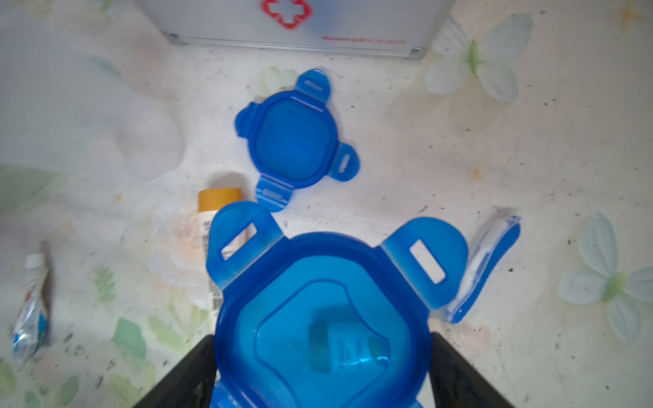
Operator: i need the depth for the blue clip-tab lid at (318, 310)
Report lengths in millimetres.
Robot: 88
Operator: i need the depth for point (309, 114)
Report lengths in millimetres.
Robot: 221
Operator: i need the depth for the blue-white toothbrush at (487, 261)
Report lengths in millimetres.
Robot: 211
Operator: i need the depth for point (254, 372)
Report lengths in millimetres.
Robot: 88
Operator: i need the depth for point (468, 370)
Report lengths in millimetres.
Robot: 72
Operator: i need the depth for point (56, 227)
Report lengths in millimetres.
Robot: 239
